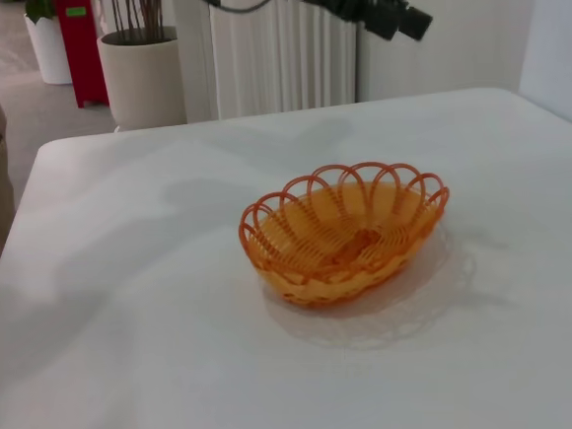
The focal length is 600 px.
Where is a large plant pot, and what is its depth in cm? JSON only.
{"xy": [143, 76], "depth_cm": 216.0}
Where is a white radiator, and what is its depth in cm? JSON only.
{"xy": [286, 54], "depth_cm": 187.8}
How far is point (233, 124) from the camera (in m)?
0.73
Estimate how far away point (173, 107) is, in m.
2.26
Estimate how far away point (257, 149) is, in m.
0.66
